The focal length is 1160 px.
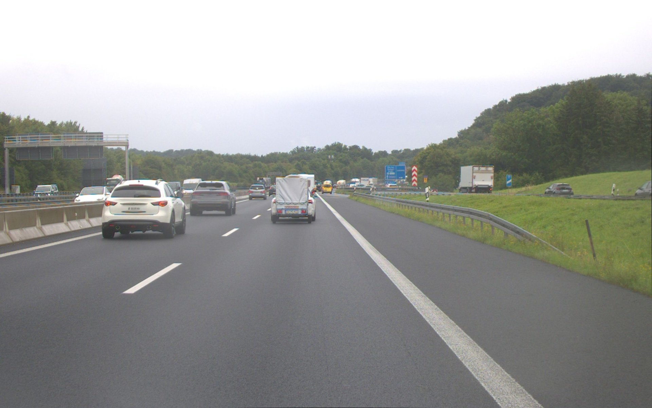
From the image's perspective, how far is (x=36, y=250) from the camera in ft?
85.2

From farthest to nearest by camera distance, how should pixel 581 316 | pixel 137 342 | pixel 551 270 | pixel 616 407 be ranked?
pixel 551 270 → pixel 581 316 → pixel 137 342 → pixel 616 407

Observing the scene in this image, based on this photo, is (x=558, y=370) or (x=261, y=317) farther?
(x=261, y=317)

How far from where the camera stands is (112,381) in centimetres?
898

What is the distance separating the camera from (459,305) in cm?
1468

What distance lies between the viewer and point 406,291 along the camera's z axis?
16443 millimetres

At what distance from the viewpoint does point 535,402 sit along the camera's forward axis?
8207 mm

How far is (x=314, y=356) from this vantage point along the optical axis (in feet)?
33.6

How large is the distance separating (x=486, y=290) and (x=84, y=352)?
770 cm

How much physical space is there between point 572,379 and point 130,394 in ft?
11.2

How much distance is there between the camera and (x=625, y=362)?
10101mm

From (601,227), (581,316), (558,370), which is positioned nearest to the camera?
(558,370)

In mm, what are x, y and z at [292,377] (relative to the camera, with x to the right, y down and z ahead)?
(-246, 1394, 9207)

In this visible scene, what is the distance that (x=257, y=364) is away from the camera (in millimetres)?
9849

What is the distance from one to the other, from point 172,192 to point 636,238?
12.4 meters

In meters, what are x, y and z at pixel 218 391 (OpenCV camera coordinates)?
(-0.78, 1.42, 8.69)

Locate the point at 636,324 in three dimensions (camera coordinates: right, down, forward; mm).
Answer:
(3459, 1369, 12877)

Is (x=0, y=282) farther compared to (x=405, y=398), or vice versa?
(x=0, y=282)

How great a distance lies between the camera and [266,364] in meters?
9.86

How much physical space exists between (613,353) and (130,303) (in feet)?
21.3

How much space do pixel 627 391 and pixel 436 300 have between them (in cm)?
658

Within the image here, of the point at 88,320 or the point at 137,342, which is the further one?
the point at 88,320

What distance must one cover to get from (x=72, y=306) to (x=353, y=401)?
6.86 m
